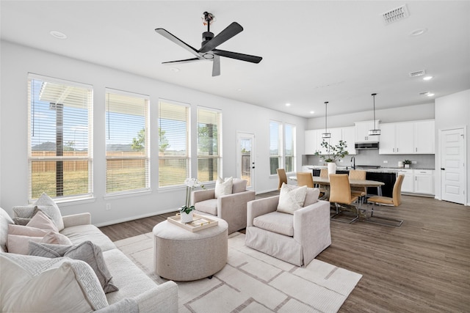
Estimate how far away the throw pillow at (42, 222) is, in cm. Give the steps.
Endpoints: (26, 224), (58, 230)
True span: about 30.2 cm
Span in the image = sqrt((58 - 26)^2 + (230 - 224)^2) = 33 px
Focal length: about 220 px
Depth = focal length * true span / span in the image = 220 * 30.2 / 33 = 201.3 cm
